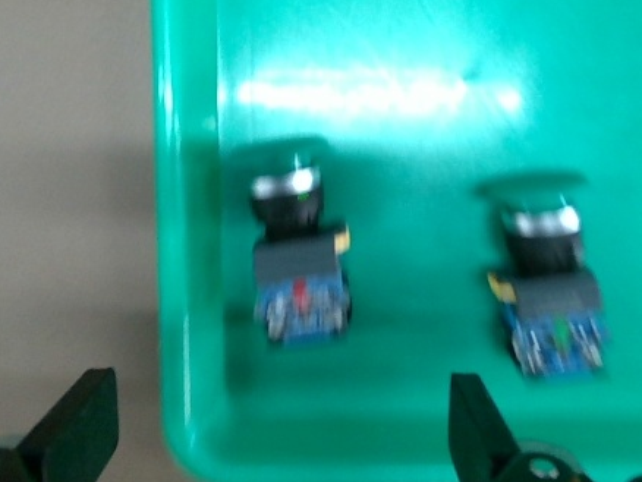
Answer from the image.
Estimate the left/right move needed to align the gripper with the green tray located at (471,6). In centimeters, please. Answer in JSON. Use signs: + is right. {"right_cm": 7.2}
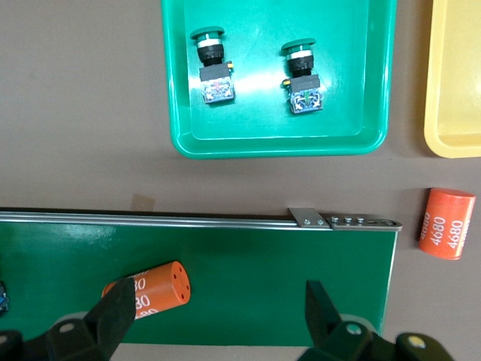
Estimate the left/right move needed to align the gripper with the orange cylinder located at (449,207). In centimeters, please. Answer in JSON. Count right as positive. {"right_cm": 26.0}
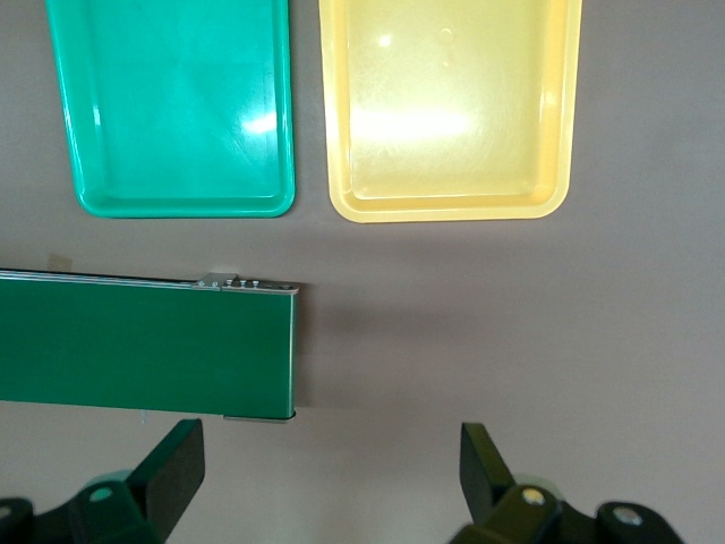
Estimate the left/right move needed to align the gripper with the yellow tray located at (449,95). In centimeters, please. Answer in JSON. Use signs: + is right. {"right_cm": 10.7}
